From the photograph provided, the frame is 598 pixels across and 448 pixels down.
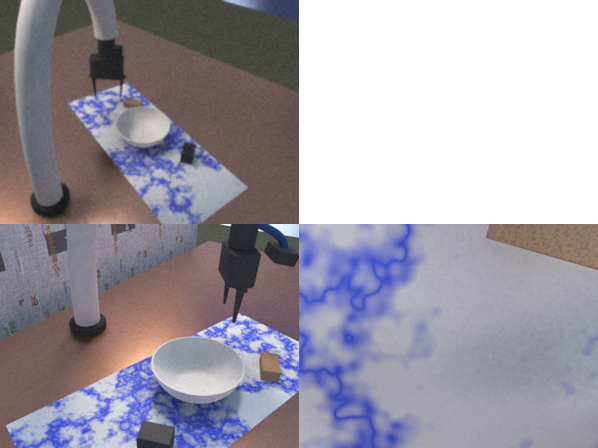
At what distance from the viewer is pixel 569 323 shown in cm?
21.3

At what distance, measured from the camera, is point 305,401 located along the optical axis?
210 millimetres

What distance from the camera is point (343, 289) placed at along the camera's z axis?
0.663 feet

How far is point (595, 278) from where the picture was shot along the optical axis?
0.21 m

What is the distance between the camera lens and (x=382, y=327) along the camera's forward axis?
8.13 inches

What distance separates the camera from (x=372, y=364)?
20.9 cm

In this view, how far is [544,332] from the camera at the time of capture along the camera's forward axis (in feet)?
0.70

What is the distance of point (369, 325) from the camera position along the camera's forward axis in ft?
0.68

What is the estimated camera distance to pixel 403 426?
8.49 inches
